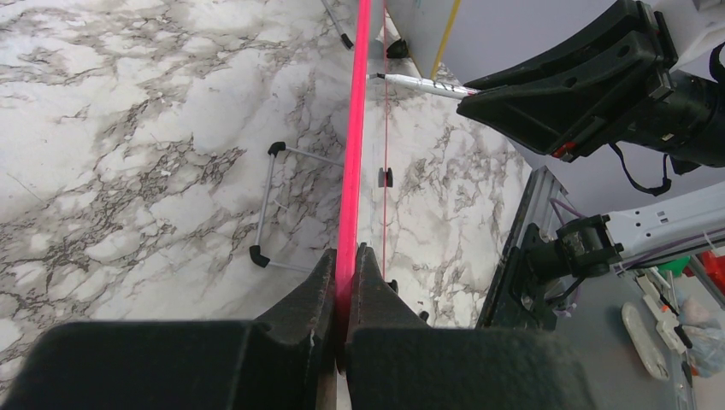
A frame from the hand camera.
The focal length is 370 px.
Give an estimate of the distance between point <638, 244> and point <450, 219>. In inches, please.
10.4 in
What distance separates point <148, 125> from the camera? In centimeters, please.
Somewhere near 36.5 cm.
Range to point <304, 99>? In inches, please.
Depth: 20.0 in.
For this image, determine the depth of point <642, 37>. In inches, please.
Close to 8.8 in.
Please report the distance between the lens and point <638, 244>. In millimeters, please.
It's about 520 mm away.
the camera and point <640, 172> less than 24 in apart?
nope
